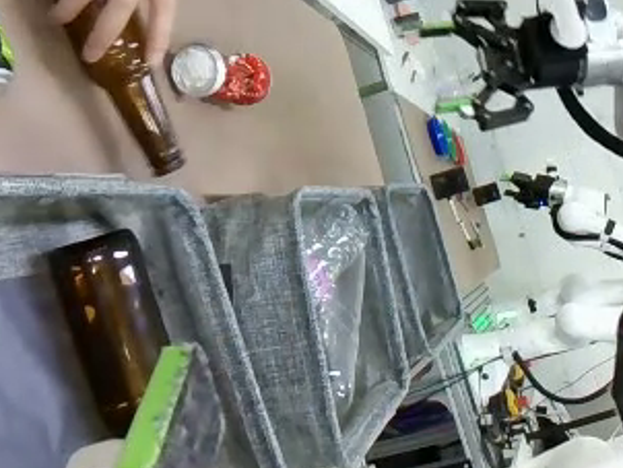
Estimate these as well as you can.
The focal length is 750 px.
> How much is the distance from the point at 147,13 to the point at 275,75? Give it in centimeters.
40.6cm
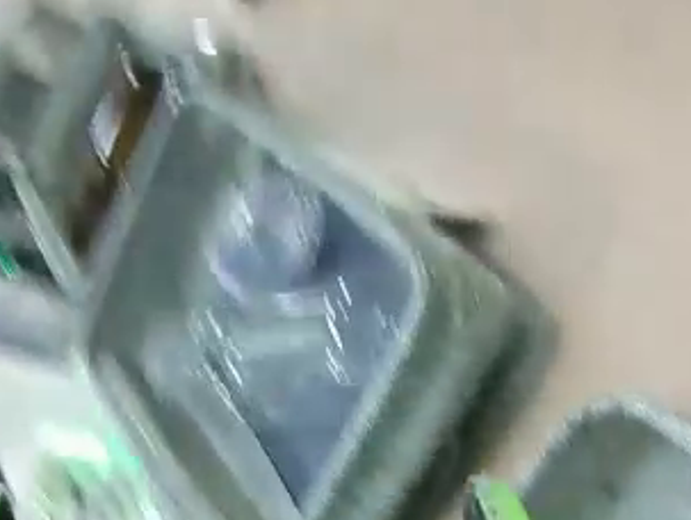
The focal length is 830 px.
> How much is the distance from the point at 562,343 to the point at 491,49? Give it in centimeters.
20.3cm
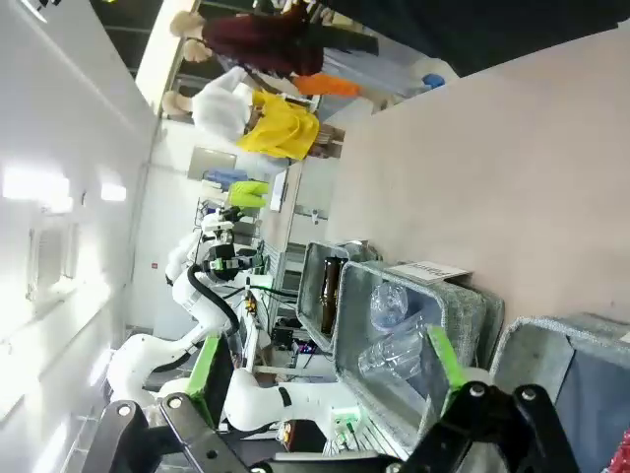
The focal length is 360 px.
> How much is the distance from the point at 444,436 to the point at 63,409? Give it in centimeters.
383.4cm
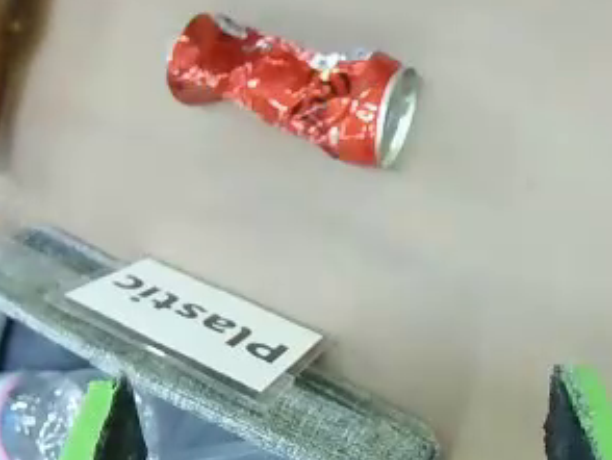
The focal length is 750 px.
> How much is the distance from the point at 207,184 to the point at 486,140? Give it in centimeters.
16.9cm
